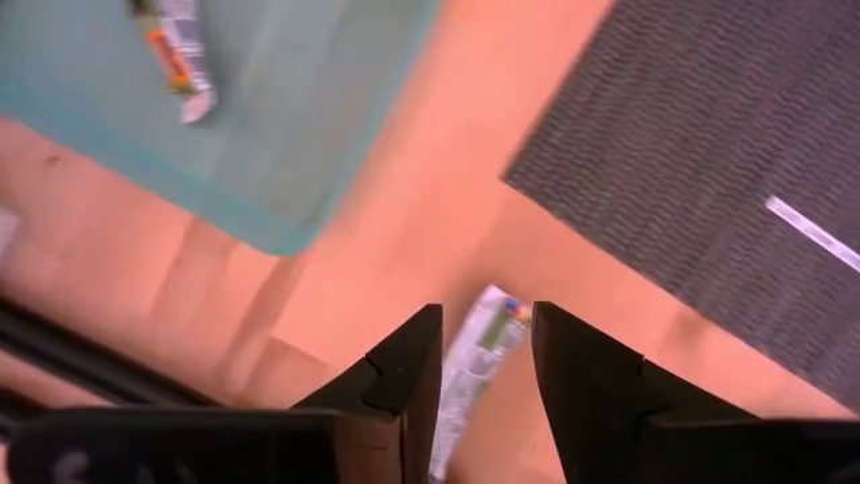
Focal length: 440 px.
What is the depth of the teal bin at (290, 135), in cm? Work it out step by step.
Actual size ≈ 21.1 cm
Opposite edges: (30, 127), (380, 127)
Size in the image = 380 − 30 = 350 px
Depth = focal length × actual size / size in the image = 440 × 21.1 / 350 = 26.5 cm
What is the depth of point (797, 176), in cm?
30.0
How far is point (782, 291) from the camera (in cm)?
30.4
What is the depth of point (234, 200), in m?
0.27
